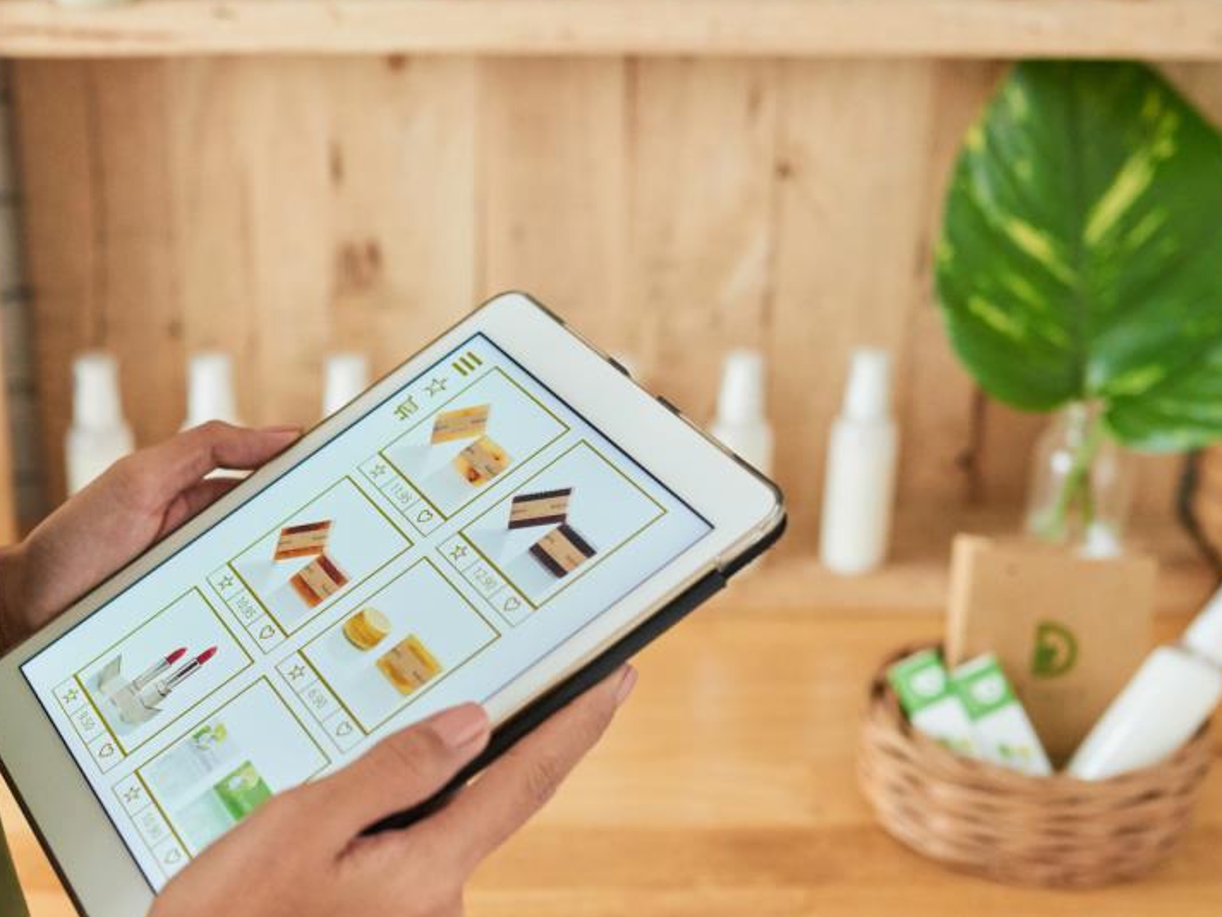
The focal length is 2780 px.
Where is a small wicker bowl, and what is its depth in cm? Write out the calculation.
Location: (1022, 807)
Endpoints: (855, 773), (1185, 830)
Apparent size = sqrt((1185 - 855)^2 + (830 - 773)^2) = 335 px
True size ≈ 18.7 cm
Distance from the camera = focal length * true size / apparent size = 2780 * 18.7 / 335 = 155.2 cm
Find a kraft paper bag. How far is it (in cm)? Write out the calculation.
Location: (1052, 627)
Endpoints: (953, 546), (1123, 686)
Apparent size = sqrt((1123 - 953)^2 + (686 - 546)^2) = 220 px
True size ≈ 12.5 cm
Distance from the camera = focal length * true size / apparent size = 2780 * 12.5 / 220 = 158.0 cm
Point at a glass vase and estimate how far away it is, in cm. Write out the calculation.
Location: (1080, 483)
Endpoints: (1071, 404), (1085, 555)
Apparent size = sqrt((1085 - 1071)^2 + (555 - 404)^2) = 152 px
True size ≈ 10.0 cm
Distance from the camera = focal length * true size / apparent size = 2780 * 10.0 / 152 = 182.9 cm
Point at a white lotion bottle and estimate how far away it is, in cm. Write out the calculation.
Location: (860, 469)
Endpoints: (850, 576), (872, 349)
Apparent size = sqrt((872 - 850)^2 + (576 - 349)^2) = 228 px
True size ≈ 15.0 cm
Distance from the camera = focal length * true size / apparent size = 2780 * 15.0 / 228 = 182.9 cm
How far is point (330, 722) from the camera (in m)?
1.206
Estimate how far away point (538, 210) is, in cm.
184.8
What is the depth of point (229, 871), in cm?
107.9
